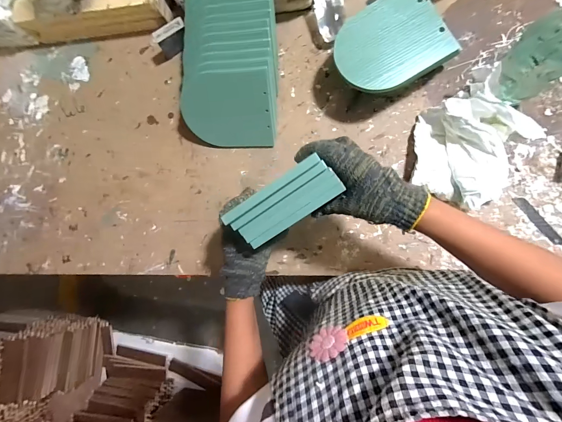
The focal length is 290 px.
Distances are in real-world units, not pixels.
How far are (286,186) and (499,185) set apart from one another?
0.38m

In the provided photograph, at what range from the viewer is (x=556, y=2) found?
21.22 inches

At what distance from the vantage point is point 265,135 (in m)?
0.55

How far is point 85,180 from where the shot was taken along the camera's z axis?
62.7 centimetres

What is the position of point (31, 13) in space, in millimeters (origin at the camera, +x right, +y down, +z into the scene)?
(-548, -433, 596)

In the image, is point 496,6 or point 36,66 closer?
point 496,6

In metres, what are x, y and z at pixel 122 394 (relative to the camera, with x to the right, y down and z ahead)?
(-0.722, 0.827, 1.292)

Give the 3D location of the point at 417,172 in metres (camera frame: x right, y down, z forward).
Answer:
(0.236, -0.068, 0.501)

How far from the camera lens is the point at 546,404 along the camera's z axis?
179 millimetres

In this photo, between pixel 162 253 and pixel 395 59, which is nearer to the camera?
pixel 395 59

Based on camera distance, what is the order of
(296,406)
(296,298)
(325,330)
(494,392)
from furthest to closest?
(296,298), (325,330), (296,406), (494,392)

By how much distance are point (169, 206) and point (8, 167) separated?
0.42 m

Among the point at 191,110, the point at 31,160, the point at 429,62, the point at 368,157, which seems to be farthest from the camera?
the point at 31,160

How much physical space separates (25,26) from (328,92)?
27.52 inches

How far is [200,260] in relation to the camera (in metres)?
0.58

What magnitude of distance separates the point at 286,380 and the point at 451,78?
0.59 metres

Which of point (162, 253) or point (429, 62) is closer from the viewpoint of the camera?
point (429, 62)

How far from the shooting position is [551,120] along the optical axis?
0.52 metres

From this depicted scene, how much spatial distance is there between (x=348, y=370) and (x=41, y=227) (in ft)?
2.39

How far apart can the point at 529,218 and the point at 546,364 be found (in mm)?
420

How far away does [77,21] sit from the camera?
1.928 feet

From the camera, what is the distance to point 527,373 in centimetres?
19.0

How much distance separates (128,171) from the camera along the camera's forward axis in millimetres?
617
